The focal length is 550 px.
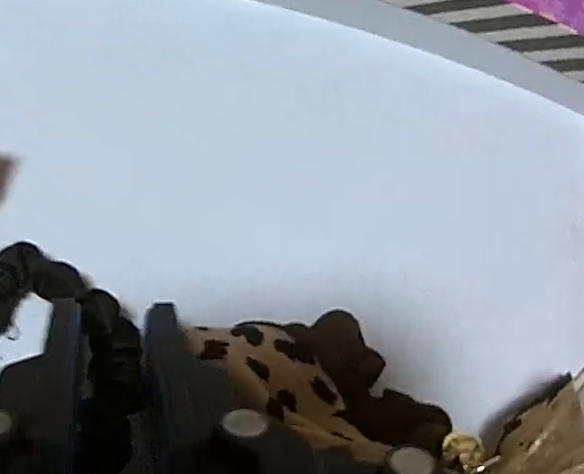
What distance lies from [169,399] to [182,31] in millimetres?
156

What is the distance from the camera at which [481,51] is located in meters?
0.209

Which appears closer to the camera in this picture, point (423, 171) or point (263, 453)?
point (263, 453)

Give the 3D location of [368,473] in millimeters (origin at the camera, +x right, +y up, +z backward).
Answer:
(14, -37, -81)

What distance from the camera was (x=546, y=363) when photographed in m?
0.156

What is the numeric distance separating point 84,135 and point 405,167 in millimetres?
108

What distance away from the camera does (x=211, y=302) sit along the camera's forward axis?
0.146 m

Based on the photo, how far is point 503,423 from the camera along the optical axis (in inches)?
5.66

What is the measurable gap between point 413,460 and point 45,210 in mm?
124

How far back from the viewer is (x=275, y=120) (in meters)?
0.183

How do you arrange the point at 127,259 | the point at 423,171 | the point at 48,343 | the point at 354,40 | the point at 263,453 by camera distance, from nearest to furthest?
the point at 263,453, the point at 48,343, the point at 127,259, the point at 423,171, the point at 354,40

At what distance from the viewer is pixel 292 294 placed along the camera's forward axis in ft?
0.498

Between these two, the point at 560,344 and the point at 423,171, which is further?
the point at 423,171

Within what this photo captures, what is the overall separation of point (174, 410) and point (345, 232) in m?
0.091

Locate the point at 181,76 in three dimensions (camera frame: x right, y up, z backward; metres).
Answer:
(-0.038, 0.058, -0.187)

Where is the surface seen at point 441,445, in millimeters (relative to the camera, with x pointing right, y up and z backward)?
(37, -47, -117)

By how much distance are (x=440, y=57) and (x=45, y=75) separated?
0.159m

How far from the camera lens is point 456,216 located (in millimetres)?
177

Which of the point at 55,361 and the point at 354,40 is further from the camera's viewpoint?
the point at 354,40

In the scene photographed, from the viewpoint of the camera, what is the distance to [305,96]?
192 mm

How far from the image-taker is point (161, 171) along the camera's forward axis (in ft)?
0.539

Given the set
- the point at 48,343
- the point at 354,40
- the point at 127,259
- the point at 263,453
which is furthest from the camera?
the point at 354,40
